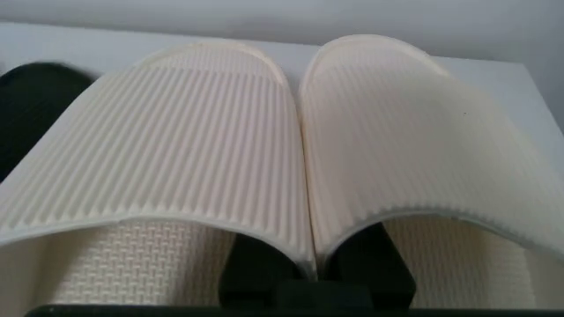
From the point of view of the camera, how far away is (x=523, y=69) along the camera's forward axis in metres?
0.305
